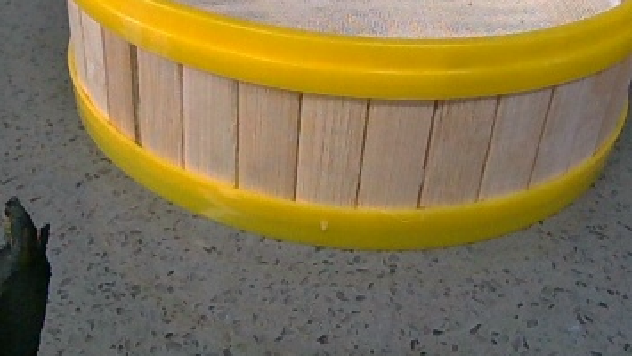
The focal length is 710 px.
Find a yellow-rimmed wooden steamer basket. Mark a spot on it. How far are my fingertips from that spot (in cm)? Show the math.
Where the fingertips would meet: pixel (335, 259), depth ≈ 10.2 cm
Yellow-rimmed wooden steamer basket: pixel (287, 134), depth ≈ 19.3 cm
Ahead = object depth - fingertip depth = 19.3 - 10.2 = 9.1 cm
Right of the fingertips ≈ -0.5 cm
Down from the fingertips ≈ -1.5 cm
Distance = √(ahead² + right² + down²) = √(9.1² + (-0.5)² + (-1.5)²) = 9.2 cm
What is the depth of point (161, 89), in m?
0.204
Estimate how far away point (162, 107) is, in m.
0.207
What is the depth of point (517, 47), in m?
0.183
